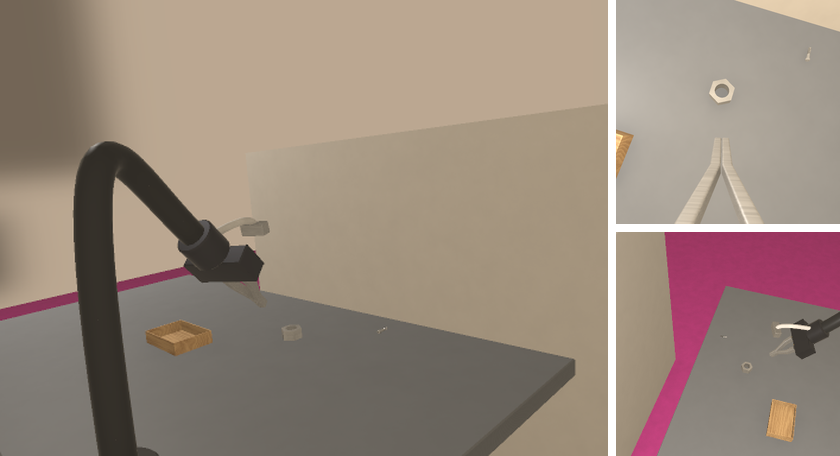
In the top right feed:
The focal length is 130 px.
Input: depth from camera for point <806, 181>
Reply in plain English.
Output: The camera is separated from point <806, 181> by 9.0 inches.
Input: depth from camera for the nut @ <723, 85>
Reply in plain English.
Output: The nut @ <723, 85> sits 8.8 inches from the camera.
Input: What distance separates the bolt @ <808, 54> from point <687, 171>? Reply in plain English.
Output: distance from the bolt @ <808, 54> to point <687, 171> is roughly 12.1 inches
Input: the bolt @ <808, 54> vs point <662, 140>, which is further away
Reply in plain English.
Output: Looking at the bolt @ <808, 54> and point <662, 140>, the one further back is the bolt @ <808, 54>.
Input: the camera and point <726, 18> more than 7 inches apart? Return a boolean.
Output: True
Input: Let me know the depth of point <782, 68>. Reply in plain English.
Output: From where the picture was taken, point <782, 68> is about 10.0 inches away.
Input: How far apart are point <772, 103> and the nut @ <723, 85> in real space, point to point? Reply in plain English.
Output: Taking depth into account, point <772, 103> and the nut @ <723, 85> are 3.8 inches apart.
Input: Please tell me the depth of point <738, 20> as seen from the camera. Reply in plain English.
Output: From the lens, point <738, 20> is about 10.3 inches away.
